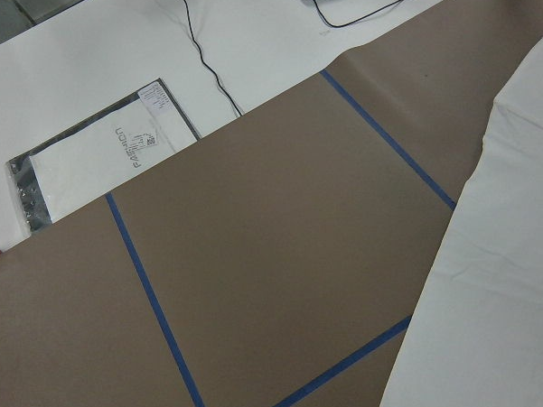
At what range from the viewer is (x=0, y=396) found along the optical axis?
535 millimetres

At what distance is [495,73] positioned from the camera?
25.21 inches

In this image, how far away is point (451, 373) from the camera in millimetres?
461

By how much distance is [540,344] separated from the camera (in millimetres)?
458

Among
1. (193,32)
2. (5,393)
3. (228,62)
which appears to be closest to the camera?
(5,393)

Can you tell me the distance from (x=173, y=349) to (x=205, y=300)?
70 millimetres

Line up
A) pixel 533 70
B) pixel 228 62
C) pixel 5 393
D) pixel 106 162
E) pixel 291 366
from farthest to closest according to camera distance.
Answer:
pixel 228 62 → pixel 106 162 → pixel 533 70 → pixel 5 393 → pixel 291 366

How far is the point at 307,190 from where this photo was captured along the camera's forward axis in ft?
1.972

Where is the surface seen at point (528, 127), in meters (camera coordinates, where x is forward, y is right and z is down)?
(0.586, 0.361, -0.107)

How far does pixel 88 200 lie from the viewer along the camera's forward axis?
78.6 centimetres

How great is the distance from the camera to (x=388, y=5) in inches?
35.34

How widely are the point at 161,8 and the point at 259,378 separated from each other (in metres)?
0.894

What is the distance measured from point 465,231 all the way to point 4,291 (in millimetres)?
642

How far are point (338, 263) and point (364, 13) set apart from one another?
2.011 ft

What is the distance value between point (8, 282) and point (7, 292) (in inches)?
0.65

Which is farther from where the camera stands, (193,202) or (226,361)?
(193,202)

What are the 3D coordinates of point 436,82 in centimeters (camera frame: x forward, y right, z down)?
(65.1, 25.7, -18.8)

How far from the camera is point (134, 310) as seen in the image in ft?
1.836

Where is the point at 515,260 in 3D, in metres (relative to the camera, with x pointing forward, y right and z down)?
(0.504, 0.295, 0.069)

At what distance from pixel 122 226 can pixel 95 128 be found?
0.341m

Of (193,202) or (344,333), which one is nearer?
(344,333)

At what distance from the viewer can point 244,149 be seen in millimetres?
654

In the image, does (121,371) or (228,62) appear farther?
(228,62)
